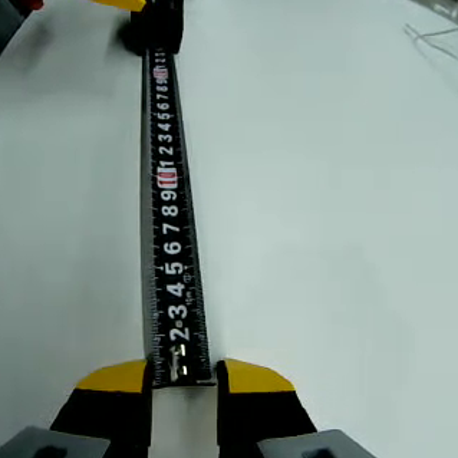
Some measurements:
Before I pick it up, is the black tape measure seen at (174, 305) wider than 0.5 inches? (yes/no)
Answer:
yes
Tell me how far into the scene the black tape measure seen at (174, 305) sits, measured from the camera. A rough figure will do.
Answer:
13 centimeters
